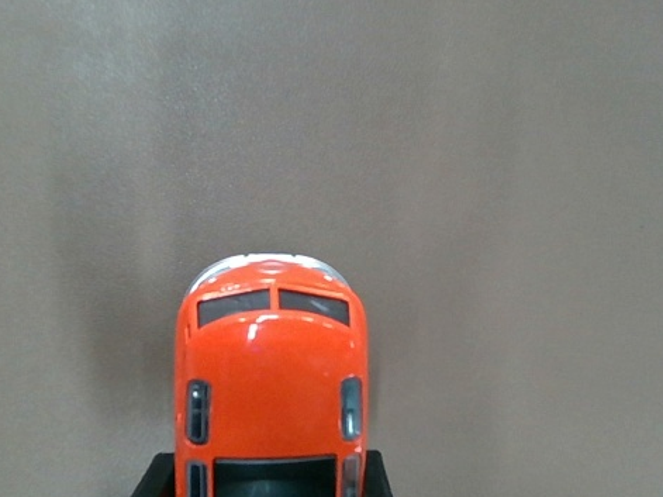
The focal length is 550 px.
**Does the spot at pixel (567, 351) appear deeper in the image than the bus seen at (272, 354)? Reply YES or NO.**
YES.

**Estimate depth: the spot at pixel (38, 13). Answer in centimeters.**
15.8 cm.

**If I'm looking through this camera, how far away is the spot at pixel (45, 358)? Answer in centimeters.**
That's 15.9 cm.

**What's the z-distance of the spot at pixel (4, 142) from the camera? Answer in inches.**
6.2 in from the camera.

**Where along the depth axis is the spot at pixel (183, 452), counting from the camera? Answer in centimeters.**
I'd say 11.9 cm.

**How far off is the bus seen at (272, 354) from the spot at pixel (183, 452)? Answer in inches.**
1.2 in

